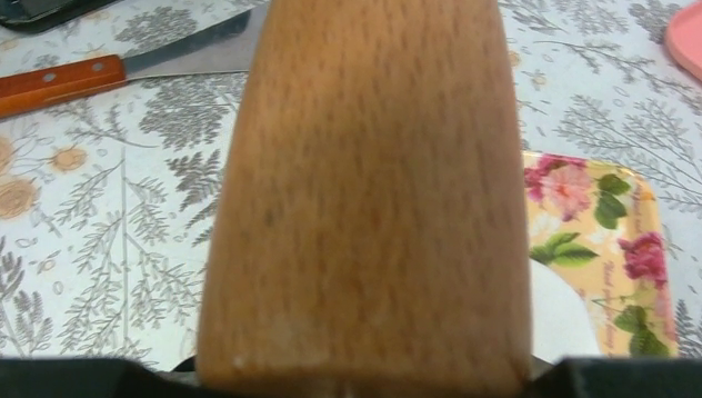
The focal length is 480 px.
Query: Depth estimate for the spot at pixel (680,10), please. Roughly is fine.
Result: 0.37 m.
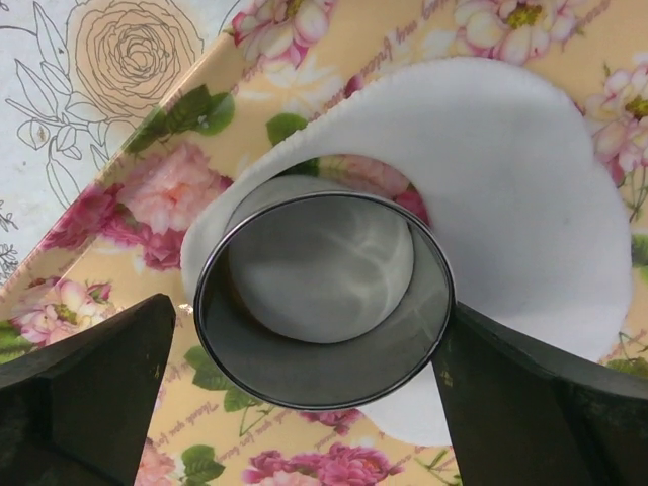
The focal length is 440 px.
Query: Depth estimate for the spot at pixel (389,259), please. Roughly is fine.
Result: 0.15 m.
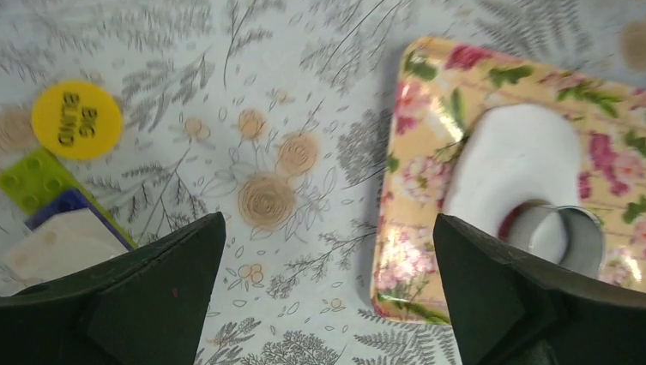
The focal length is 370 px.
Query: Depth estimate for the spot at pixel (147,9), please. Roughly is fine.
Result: 0.25 m.
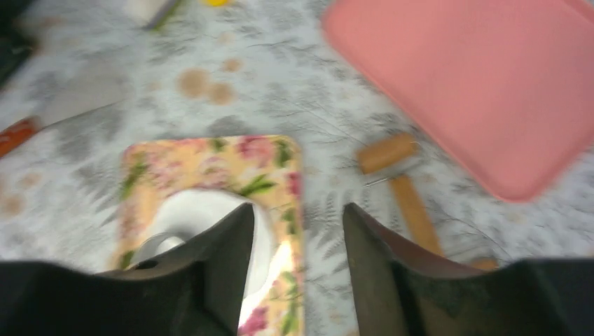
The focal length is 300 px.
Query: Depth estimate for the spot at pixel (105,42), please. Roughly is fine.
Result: 0.40 m.
